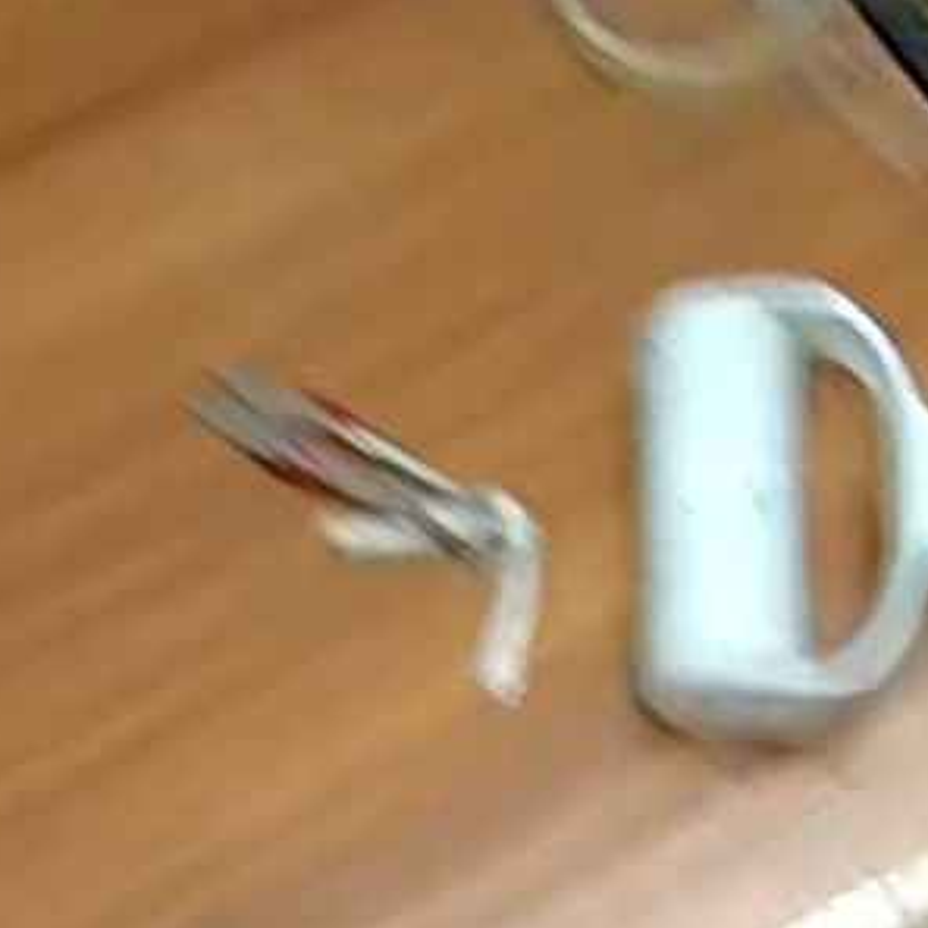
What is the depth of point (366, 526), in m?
0.58
